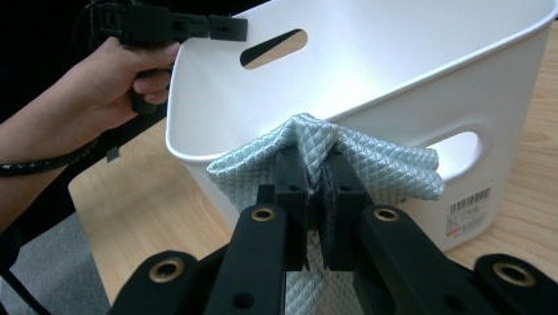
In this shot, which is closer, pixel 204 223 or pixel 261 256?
pixel 261 256

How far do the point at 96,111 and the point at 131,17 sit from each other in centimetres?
9.9

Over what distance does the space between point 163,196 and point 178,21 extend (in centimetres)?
20.1

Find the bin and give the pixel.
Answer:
(370, 72)

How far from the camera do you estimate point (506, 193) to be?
0.218 meters

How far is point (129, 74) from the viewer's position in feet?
0.883

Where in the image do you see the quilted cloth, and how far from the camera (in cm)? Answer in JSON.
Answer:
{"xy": [370, 166], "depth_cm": 10.4}

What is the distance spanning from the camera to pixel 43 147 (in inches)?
10.69

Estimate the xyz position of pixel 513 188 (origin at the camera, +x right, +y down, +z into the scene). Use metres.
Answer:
(0.180, 0.024, 0.219)

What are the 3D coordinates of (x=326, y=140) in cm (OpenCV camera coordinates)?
(1.6, -0.6, 9.6)

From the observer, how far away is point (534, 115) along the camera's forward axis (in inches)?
10.51

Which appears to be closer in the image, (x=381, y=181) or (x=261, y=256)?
(x=261, y=256)

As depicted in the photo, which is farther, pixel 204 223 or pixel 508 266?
pixel 204 223

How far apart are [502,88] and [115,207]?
0.405 m

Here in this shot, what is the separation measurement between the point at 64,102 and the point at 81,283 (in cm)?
124.5

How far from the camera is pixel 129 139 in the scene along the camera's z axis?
538mm

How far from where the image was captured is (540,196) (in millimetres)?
208

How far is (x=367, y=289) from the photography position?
2.79 inches

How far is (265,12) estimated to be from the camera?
1.019 ft
